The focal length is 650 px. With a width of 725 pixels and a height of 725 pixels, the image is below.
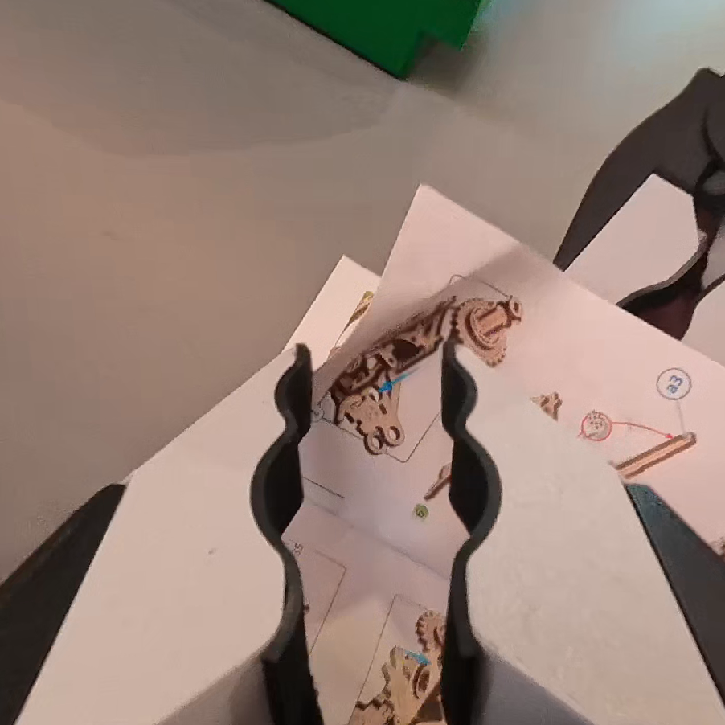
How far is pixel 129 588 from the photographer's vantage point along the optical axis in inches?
2.99

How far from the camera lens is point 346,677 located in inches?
6.10

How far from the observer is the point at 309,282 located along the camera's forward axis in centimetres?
21.8

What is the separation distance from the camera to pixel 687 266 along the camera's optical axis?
173mm

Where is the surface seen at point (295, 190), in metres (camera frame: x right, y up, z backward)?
(-0.024, 0.060, -0.238)

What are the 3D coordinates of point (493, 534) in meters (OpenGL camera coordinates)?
(0.017, -0.023, -0.083)

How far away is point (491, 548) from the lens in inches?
3.16

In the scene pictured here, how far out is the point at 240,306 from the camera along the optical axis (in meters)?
0.204

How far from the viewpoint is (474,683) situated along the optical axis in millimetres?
68

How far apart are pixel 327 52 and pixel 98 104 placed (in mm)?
102

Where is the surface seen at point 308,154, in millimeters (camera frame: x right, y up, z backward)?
(-20, 76, -250)

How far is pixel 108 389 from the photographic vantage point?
177mm

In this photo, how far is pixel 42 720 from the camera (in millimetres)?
61
